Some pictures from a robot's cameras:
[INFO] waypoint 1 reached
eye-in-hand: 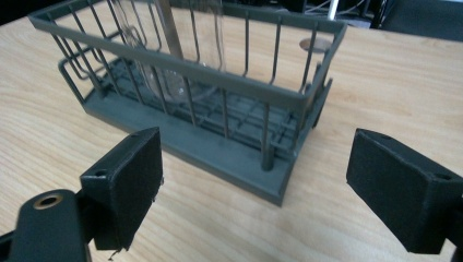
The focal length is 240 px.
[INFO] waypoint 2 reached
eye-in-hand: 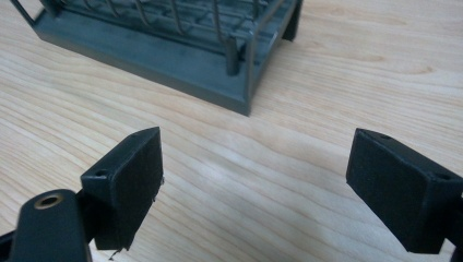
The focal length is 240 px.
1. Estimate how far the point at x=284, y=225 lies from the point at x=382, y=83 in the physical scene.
12.8 cm
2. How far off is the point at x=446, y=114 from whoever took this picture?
15.3 cm
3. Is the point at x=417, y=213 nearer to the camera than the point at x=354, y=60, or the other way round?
the point at x=417, y=213
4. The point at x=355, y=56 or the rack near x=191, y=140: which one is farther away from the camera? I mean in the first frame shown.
the point at x=355, y=56
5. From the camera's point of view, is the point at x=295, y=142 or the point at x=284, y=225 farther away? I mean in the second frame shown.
the point at x=295, y=142
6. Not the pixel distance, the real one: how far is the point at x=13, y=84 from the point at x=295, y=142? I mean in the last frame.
23.0 cm
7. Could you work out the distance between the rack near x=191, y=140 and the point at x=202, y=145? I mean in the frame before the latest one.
1.2 cm
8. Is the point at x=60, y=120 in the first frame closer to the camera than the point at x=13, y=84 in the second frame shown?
no
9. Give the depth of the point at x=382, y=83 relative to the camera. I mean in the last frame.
17.1 cm
